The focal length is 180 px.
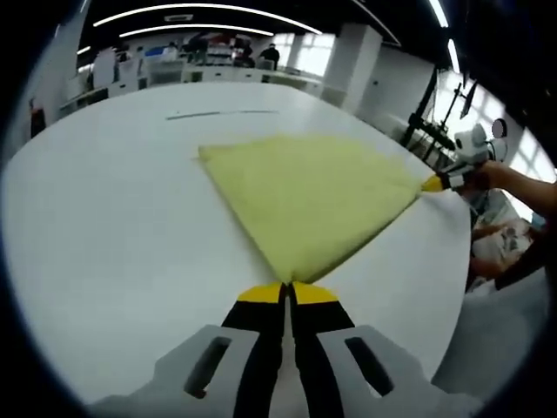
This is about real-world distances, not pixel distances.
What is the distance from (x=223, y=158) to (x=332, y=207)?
0.15 metres

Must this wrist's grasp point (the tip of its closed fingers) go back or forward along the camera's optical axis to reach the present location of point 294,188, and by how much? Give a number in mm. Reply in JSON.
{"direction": "forward", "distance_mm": 84}

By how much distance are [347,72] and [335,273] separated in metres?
4.46

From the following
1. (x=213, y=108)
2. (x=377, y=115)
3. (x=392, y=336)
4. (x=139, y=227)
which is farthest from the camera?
(x=377, y=115)

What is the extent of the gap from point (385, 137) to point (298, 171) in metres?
0.55

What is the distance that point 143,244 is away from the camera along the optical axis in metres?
0.12

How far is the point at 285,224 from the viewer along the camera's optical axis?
0.541 ft

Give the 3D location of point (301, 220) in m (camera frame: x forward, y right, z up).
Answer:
(0.173, 0.014, -0.014)

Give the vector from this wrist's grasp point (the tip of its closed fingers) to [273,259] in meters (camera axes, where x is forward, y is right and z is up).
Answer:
(0.012, -0.007, 0.009)

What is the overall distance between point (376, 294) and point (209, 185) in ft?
0.64

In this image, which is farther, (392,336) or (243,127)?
(243,127)

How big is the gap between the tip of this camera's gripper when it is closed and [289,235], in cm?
4.1

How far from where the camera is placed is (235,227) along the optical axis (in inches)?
6.08

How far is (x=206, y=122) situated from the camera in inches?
12.62

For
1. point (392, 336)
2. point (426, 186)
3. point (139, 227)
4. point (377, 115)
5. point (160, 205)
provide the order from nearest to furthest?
point (392, 336)
point (139, 227)
point (160, 205)
point (426, 186)
point (377, 115)

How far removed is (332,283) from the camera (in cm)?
13.4

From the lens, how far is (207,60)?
3.64 m

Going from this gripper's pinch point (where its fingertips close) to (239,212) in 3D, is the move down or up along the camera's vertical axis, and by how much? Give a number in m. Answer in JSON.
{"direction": "up", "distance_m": 0.044}

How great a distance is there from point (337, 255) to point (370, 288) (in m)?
0.04

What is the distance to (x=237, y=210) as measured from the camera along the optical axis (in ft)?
0.55

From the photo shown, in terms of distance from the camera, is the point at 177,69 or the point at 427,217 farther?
the point at 177,69

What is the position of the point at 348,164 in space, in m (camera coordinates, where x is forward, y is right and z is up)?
(0.297, 0.106, 0.070)

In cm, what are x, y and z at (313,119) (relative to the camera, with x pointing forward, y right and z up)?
(48.4, 7.8, 24.3)

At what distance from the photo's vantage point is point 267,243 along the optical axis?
0.479 feet

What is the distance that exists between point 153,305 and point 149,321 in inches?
0.52

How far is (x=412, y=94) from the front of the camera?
3032 mm

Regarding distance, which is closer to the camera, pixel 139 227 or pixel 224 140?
pixel 139 227
